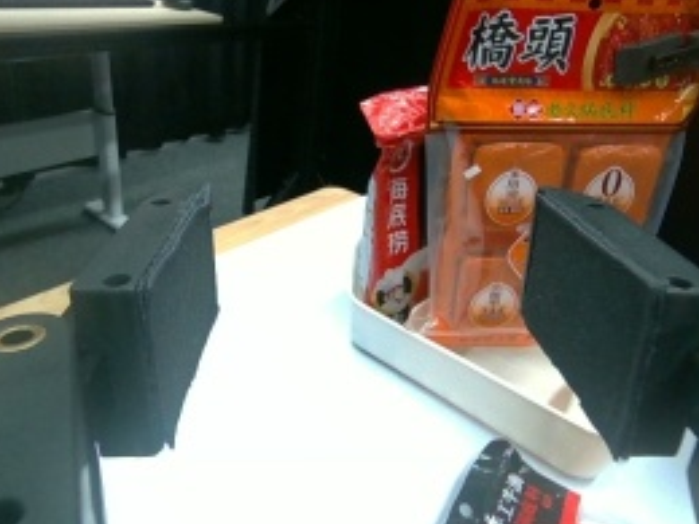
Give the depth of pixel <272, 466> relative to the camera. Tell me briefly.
I'd say 0.37 m.
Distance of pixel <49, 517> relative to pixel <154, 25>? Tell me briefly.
Close to 1.38 m.
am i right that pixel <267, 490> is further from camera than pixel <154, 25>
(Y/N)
N
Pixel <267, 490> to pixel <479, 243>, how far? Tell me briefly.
Roughly 0.21 m in a straight line.
